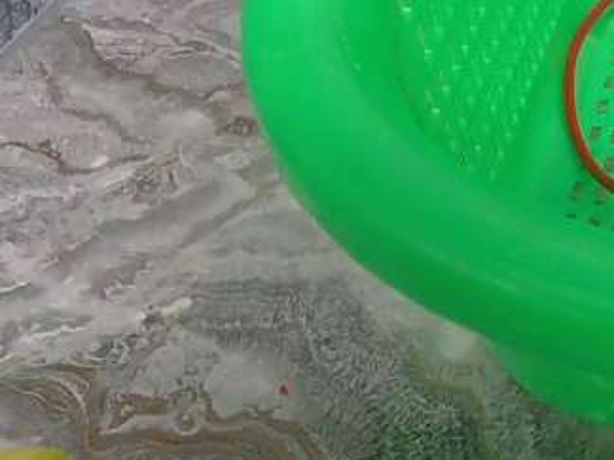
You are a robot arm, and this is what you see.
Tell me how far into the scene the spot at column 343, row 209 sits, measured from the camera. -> 0.093 m.
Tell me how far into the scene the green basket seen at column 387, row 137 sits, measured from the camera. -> 0.095 m.
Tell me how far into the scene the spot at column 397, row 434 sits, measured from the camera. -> 0.164 m.
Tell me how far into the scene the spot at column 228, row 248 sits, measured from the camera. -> 0.207 m.
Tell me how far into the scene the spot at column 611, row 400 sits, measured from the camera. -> 0.141 m.
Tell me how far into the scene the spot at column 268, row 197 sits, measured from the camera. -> 0.216 m.
